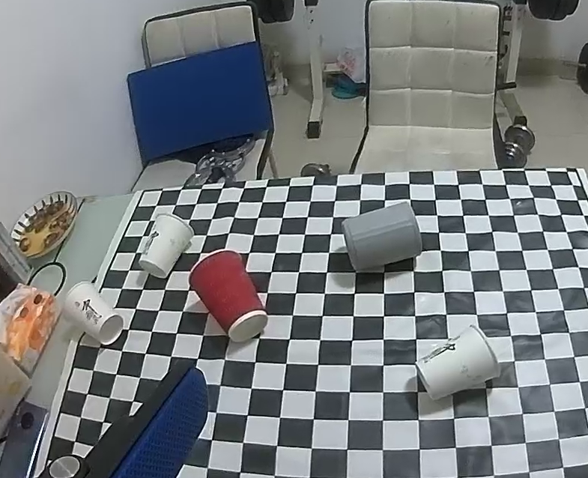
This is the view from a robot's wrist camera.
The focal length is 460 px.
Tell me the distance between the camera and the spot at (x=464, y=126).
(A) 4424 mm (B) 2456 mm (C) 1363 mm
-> (C) 1363 mm
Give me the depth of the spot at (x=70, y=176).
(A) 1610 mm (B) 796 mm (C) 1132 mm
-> (C) 1132 mm
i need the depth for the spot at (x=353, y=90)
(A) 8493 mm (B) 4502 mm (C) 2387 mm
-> (C) 2387 mm
